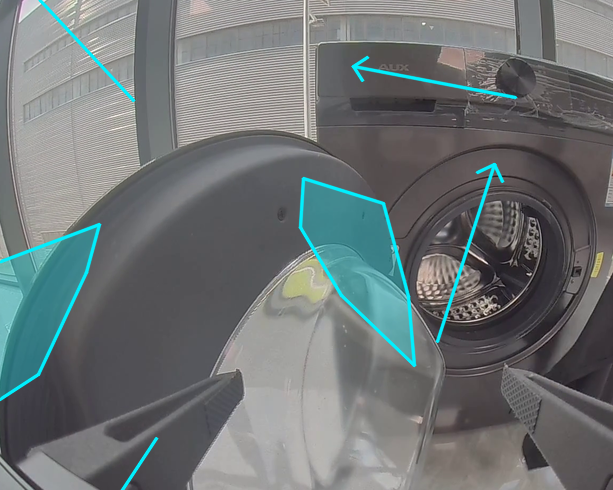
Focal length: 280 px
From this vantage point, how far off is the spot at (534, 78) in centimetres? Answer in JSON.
{"answer_cm": 27.4}

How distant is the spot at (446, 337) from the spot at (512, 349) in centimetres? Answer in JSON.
{"answer_cm": 16.6}

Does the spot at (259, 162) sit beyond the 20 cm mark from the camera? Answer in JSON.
{"answer": false}

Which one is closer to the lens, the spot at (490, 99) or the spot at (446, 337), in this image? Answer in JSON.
{"answer": "spot at (490, 99)"}

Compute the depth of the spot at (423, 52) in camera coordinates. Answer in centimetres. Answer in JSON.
{"answer_cm": 31.5}

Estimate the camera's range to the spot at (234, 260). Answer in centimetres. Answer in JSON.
{"answer_cm": 15.2}

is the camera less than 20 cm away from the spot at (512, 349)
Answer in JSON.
{"answer": false}

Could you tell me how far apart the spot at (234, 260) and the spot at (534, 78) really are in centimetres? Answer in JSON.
{"answer_cm": 46.4}

